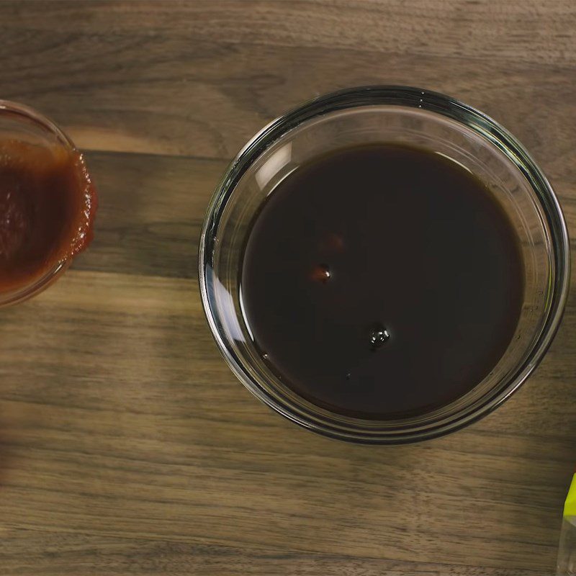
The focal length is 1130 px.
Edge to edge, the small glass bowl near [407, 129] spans 120 millimeters.
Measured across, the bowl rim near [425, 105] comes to 117 millimeters.
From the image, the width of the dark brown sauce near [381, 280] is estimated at 91 millimeters.
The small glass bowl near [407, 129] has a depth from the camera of 382 millimeters.
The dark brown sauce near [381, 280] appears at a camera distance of 366 millimeters.
